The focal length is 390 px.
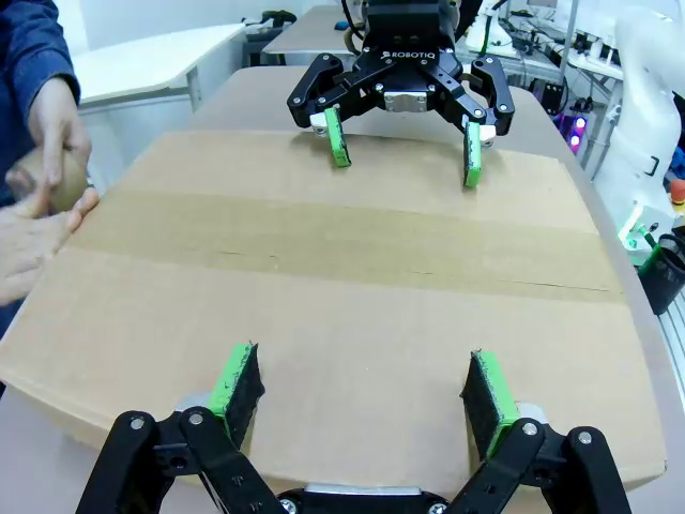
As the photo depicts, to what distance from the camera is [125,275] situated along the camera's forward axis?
0.184 metres

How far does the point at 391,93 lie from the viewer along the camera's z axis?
252mm

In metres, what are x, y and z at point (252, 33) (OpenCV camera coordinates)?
(-0.625, -1.565, 2.292)

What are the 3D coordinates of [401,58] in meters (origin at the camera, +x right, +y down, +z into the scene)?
(0.043, -0.148, 0.254)

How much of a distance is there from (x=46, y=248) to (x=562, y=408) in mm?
297

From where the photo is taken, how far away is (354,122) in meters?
0.525

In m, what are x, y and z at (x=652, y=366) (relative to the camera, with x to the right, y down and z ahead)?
(0.269, 0.090, 0.253)

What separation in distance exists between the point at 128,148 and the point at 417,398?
5.809 feet

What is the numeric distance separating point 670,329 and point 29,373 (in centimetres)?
71.5

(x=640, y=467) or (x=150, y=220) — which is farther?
(x=150, y=220)

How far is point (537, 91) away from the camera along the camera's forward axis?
1378 mm

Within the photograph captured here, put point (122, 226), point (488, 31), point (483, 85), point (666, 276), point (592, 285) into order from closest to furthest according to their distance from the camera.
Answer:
point (592, 285) → point (122, 226) → point (483, 85) → point (666, 276) → point (488, 31)

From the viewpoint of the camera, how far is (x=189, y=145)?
288 millimetres

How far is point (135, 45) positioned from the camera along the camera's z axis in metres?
1.072

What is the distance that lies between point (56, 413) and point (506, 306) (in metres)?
0.216

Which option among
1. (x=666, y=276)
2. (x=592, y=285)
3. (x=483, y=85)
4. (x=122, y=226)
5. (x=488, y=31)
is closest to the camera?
(x=592, y=285)

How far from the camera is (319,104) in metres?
0.253

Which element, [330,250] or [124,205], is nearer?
[330,250]

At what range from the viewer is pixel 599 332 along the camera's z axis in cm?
15.5

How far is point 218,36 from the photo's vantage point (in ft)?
3.215

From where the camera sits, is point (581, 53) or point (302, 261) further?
point (581, 53)

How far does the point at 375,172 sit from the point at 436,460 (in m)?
0.183

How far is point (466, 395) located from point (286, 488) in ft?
0.246
